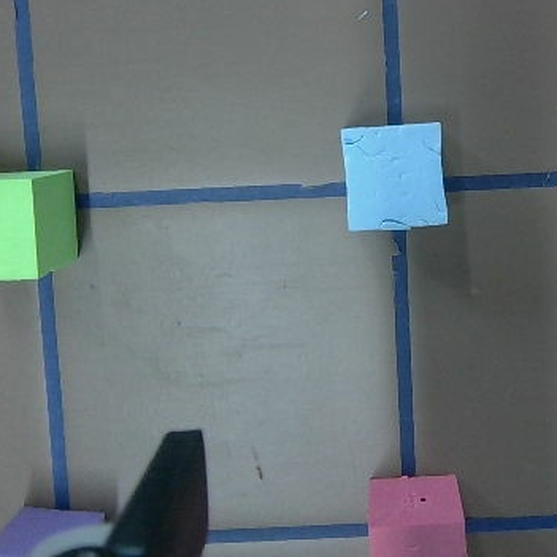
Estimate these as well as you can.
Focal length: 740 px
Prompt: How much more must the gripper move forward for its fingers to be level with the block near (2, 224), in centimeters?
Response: About 27.1 centimeters along the axis.

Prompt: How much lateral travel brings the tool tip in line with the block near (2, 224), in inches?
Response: 9.0 inches to the left, roughly.

